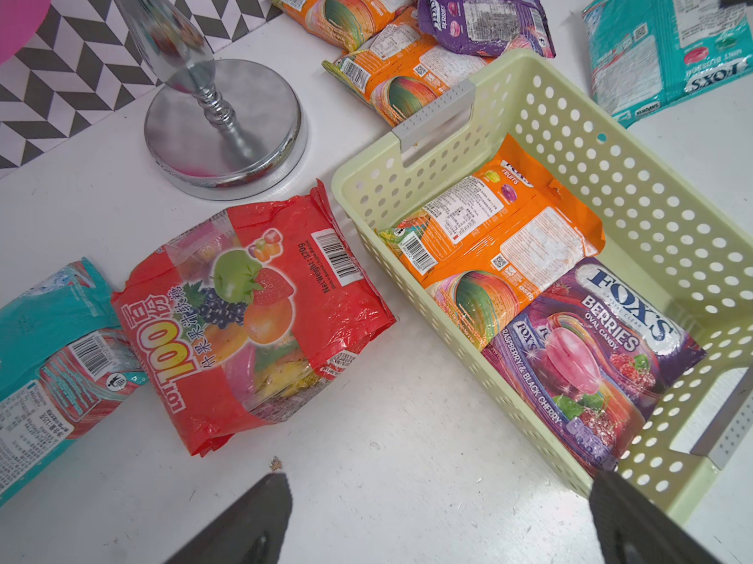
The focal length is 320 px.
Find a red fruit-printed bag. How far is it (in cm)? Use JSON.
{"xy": [248, 320], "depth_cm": 22.6}
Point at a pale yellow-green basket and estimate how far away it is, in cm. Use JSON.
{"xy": [731, 230], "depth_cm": 22.7}
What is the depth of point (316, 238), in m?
0.24
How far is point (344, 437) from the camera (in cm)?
25.6
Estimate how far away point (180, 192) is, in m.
0.32
